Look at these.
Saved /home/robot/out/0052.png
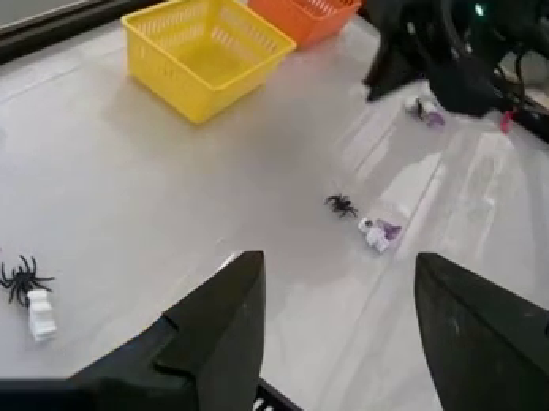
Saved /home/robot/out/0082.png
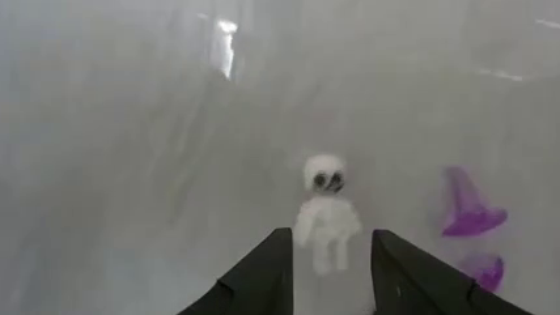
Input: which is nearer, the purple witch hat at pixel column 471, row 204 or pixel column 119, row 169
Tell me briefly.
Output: Pixel column 119, row 169 is closer to the camera.
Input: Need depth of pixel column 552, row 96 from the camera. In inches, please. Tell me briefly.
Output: It's about 5.9 inches away.
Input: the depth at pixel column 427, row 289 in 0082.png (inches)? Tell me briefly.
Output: 2.8 inches, roughly.
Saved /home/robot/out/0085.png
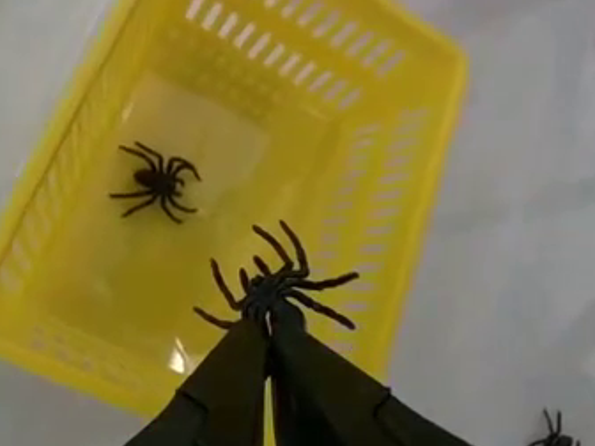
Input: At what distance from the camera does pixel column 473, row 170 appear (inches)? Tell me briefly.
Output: 11.2 inches or so.
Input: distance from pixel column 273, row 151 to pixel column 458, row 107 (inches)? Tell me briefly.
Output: About 2.7 inches.
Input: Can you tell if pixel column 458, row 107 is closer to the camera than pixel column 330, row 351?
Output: no
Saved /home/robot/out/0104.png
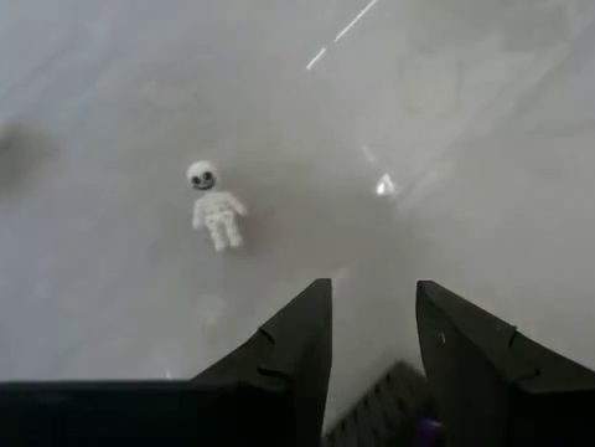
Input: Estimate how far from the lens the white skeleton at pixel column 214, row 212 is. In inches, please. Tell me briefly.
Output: Somewhere near 6.2 inches.
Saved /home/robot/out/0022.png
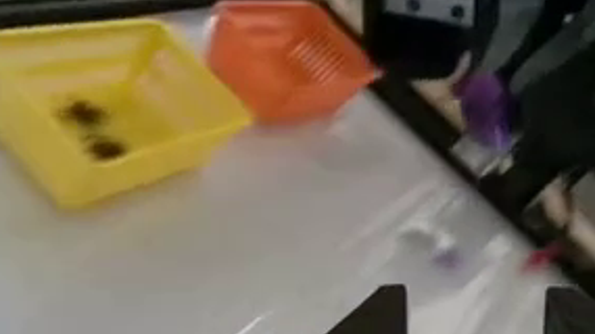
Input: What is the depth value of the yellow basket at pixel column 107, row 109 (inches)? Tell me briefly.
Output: It's 20.6 inches away.
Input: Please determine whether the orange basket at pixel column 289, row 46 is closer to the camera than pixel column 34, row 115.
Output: no
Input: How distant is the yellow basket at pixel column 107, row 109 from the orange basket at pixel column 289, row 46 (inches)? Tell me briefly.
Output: Around 10.4 inches, point to point.
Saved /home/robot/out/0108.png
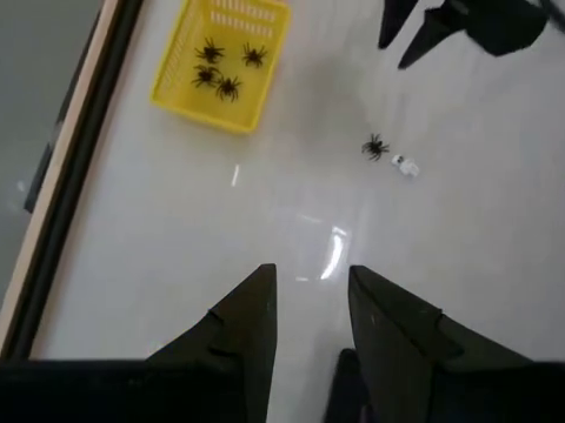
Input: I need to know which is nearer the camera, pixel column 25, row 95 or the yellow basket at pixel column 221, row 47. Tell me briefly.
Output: The yellow basket at pixel column 221, row 47 is in front.
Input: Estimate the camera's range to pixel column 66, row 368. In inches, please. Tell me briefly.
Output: Close to 1.4 inches.
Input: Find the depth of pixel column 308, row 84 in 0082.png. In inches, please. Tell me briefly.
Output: Approximately 4.9 inches.
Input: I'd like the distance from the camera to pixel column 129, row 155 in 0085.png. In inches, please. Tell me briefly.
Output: Its depth is about 7.8 inches.
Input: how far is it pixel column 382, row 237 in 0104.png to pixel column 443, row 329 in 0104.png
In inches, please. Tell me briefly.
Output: ~3.7 inches
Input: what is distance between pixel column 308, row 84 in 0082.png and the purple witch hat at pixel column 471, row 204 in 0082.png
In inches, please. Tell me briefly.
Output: 2.9 inches
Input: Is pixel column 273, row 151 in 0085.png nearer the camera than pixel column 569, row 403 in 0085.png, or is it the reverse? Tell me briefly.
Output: Going with pixel column 273, row 151 in 0085.png.
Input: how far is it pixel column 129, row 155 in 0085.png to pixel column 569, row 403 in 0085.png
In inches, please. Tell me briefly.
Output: About 9.1 inches.
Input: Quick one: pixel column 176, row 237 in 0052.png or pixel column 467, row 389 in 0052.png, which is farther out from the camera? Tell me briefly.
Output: That's pixel column 176, row 237 in 0052.png.
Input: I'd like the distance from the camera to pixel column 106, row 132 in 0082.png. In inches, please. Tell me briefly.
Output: I'd say 4.4 inches.
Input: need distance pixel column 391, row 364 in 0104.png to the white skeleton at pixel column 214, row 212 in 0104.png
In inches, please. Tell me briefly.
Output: Roughly 4.1 inches.
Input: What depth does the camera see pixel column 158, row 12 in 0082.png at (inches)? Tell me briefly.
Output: I'd estimate 4.4 inches.
